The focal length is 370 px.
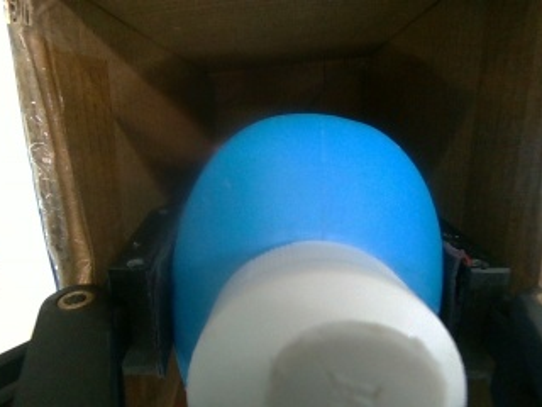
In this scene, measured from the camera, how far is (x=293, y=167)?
74mm

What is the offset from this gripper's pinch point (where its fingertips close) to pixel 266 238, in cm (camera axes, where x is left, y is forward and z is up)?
(0.5, -4.4, 0.1)

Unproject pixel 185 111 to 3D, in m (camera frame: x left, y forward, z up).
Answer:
(0.038, 0.160, 0.041)

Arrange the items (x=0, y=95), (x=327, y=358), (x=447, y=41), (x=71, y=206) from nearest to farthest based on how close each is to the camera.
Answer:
(x=327, y=358) < (x=71, y=206) < (x=447, y=41) < (x=0, y=95)

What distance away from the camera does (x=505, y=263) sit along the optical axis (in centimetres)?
7.1

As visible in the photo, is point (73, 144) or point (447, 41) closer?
point (73, 144)

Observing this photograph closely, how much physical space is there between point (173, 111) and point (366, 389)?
0.122m

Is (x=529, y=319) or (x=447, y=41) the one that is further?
(x=447, y=41)

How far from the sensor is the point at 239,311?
0.181ft

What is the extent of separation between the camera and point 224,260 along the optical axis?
72mm

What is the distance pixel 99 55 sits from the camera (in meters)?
0.087

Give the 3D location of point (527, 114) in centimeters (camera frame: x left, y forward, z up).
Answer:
(-5.0, 7.4, 1.7)

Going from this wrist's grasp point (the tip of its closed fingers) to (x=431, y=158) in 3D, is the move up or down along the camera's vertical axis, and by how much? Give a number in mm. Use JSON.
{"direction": "up", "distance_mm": 20}

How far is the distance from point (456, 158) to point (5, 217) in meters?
0.302

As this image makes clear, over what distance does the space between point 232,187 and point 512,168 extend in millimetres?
59

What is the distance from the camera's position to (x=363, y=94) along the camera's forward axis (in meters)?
0.220

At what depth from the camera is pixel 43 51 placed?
6.7 centimetres

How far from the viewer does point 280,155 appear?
0.075 metres

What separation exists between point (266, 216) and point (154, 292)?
0.026 metres

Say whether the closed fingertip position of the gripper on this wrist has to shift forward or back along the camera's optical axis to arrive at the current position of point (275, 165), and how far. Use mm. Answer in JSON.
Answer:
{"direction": "back", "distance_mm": 40}

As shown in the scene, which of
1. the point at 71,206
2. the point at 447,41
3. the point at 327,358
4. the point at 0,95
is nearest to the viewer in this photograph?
the point at 327,358

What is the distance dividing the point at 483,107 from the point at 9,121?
290mm

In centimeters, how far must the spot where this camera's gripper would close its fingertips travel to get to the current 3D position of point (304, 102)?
13.1

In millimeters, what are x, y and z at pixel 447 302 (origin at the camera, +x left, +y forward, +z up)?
(-37, 79, -21)

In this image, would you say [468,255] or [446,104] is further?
[446,104]

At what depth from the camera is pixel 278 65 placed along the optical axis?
0.214 m

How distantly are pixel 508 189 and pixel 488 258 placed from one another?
0.70 inches
